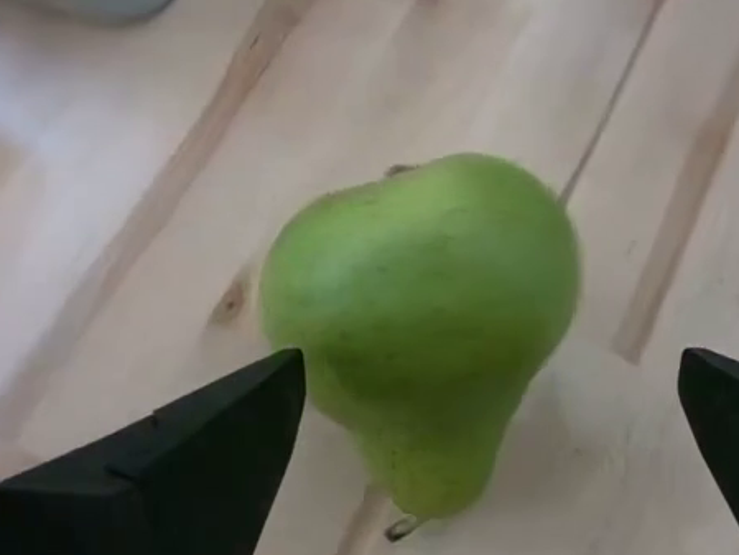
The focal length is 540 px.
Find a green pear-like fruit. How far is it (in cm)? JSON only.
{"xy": [418, 285], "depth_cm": 10.7}
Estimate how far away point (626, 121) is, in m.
0.196
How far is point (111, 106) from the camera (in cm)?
19.0
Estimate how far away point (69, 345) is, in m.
0.169
